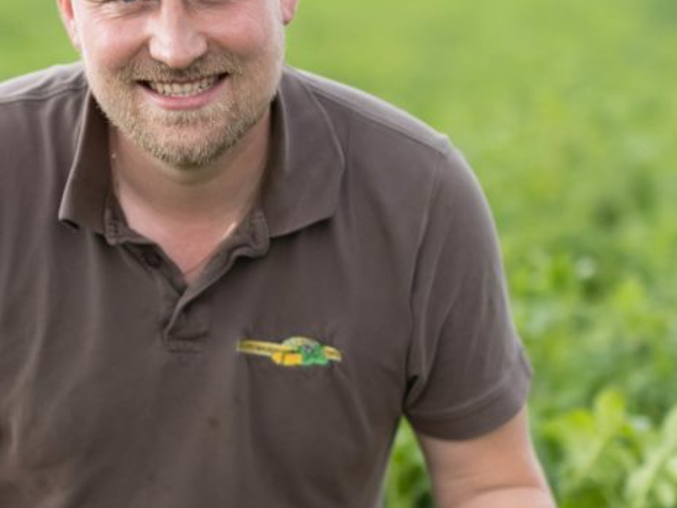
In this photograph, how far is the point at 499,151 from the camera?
8.37 meters

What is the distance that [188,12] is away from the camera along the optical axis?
7.92 ft

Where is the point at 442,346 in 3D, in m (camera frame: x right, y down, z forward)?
(0.18, 0.16, 2.61)

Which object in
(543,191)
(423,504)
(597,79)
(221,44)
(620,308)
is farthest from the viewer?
(597,79)

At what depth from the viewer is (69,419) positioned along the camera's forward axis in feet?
8.19

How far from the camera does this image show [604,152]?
882cm

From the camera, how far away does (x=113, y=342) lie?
8.16 ft

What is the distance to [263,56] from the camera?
243 centimetres

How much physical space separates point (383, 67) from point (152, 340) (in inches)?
473

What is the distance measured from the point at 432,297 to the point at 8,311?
2.33ft

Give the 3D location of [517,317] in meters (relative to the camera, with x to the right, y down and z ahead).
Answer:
(0.53, 0.19, 4.62)

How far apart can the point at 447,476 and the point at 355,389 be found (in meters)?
0.29

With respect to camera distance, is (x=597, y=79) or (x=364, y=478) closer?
(x=364, y=478)

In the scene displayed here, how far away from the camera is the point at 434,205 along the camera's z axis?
8.52ft

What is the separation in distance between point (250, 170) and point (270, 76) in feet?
0.65

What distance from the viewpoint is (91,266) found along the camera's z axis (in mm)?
2510

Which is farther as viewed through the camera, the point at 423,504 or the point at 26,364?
the point at 423,504

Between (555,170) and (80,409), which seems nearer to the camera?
(80,409)

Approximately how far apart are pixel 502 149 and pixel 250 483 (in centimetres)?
607

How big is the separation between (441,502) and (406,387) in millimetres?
242

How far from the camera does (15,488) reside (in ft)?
8.49

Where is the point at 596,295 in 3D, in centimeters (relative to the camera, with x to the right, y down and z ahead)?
(104, 17, 630)

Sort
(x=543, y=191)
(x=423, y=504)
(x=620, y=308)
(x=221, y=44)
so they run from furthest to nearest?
(x=543, y=191)
(x=620, y=308)
(x=423, y=504)
(x=221, y=44)
